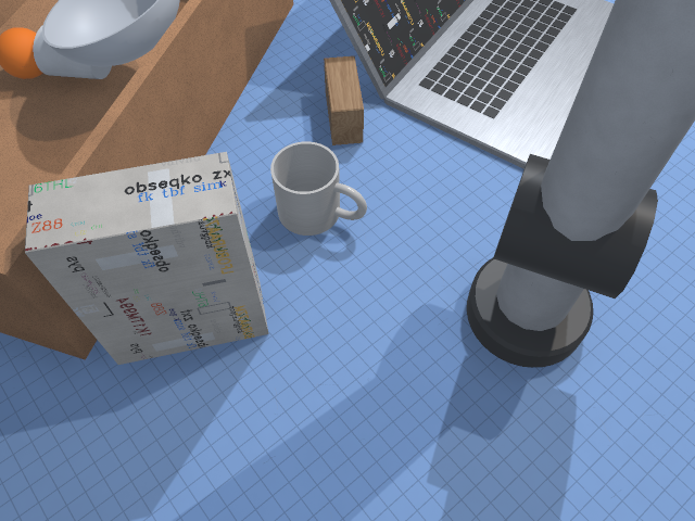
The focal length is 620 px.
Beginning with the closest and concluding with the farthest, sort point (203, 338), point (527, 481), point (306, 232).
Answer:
point (527, 481), point (203, 338), point (306, 232)

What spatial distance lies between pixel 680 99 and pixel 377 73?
495 millimetres

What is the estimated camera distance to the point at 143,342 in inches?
23.38

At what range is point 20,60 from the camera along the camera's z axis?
2.602ft

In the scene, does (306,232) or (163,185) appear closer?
(163,185)

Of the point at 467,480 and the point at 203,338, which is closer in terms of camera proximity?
the point at 467,480

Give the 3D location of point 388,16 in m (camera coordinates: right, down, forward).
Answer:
(0.052, -0.313, 0.793)

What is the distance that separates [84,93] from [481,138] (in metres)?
0.526

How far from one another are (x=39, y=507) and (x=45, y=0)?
0.743m

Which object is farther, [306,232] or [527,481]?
[306,232]

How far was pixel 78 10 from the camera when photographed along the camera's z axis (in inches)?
31.03

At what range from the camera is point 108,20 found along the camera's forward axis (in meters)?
0.803

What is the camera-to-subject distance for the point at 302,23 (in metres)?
0.903

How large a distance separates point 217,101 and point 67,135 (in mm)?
200

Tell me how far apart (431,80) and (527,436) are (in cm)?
47.3

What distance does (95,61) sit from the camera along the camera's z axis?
0.708m

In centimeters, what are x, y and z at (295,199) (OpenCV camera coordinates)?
(-5.4, -6.4, 64.8)

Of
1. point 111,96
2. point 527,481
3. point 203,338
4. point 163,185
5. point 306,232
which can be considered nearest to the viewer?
point 163,185

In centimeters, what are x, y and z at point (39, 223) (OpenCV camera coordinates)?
(-22.8, -2.8, 45.6)

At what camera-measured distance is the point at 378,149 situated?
0.773 metres

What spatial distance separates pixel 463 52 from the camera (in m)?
0.849

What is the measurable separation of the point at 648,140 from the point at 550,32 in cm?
56.7

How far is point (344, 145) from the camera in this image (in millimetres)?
776
